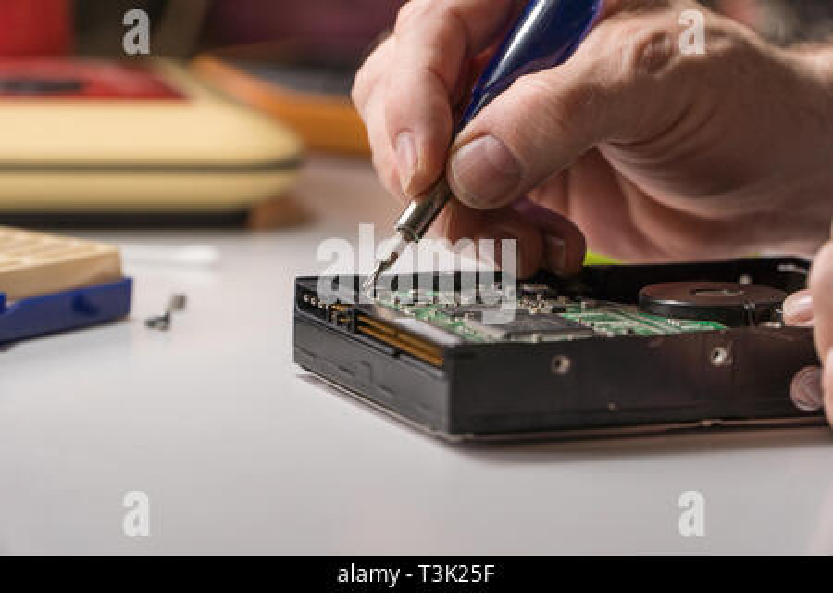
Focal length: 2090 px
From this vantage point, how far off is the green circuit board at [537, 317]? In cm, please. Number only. 59.3
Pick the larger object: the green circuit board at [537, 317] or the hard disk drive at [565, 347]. hard disk drive
